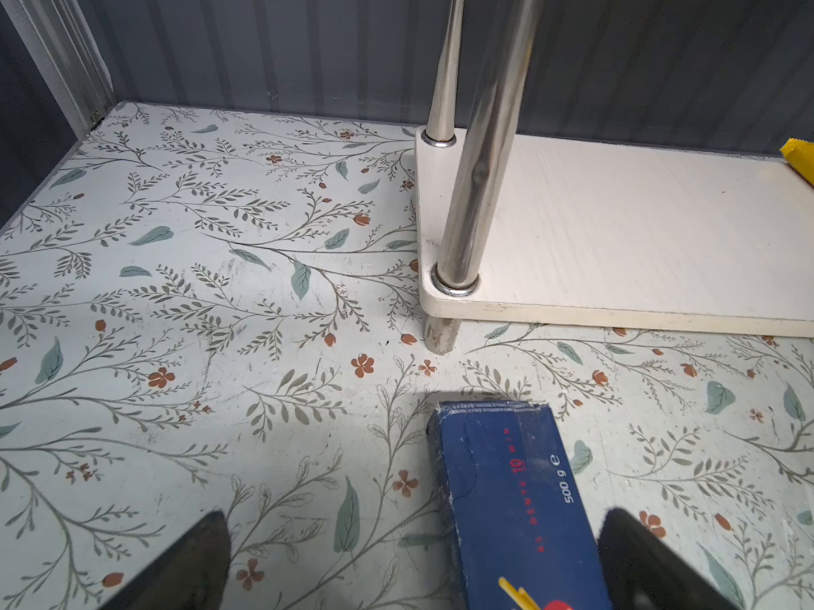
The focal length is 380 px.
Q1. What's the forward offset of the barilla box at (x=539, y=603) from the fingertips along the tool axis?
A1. 0.03 m

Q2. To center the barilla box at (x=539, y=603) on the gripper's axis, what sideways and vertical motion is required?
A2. right by 0.05 m, down by 0.09 m

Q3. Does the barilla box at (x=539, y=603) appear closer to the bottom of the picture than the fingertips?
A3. yes

